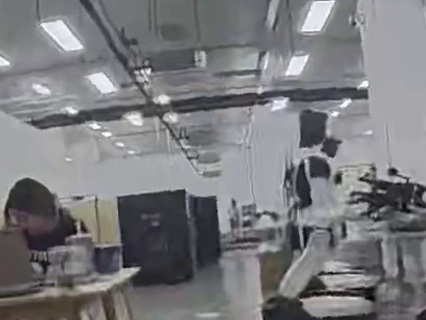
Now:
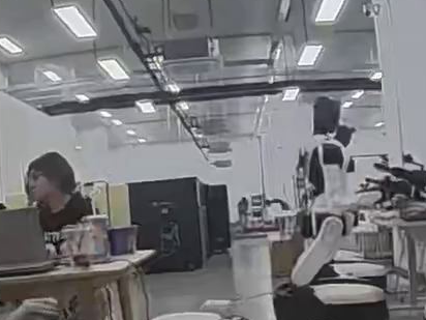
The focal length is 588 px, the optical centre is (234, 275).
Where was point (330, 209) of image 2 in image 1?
[317, 222]
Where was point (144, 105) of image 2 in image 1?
[132, 117]
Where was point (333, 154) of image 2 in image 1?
[319, 167]
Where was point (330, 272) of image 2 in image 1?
[319, 285]
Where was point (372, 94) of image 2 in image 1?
[360, 103]
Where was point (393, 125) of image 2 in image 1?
[381, 134]
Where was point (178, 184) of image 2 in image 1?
[167, 197]
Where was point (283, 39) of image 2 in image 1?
[270, 50]
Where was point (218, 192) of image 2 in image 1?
[208, 203]
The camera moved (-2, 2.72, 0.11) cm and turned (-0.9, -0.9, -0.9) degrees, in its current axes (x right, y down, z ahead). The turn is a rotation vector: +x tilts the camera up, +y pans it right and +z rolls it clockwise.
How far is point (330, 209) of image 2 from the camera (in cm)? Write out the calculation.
Match in image 1: (317, 222)
Lens distortion: small
Without the rotation = (317, 222) rotated by (0.9, 0.9, 0.9) degrees = (327, 214)
Disparity in y = 214 − 209 = 5 px, too small to triangulate
Estimated depth ≈ 353.1 cm
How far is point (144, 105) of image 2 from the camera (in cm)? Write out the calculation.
Match in image 1: (132, 117)
Lens distortion: too large to triangulate
Estimated depth ≈ 774.0 cm
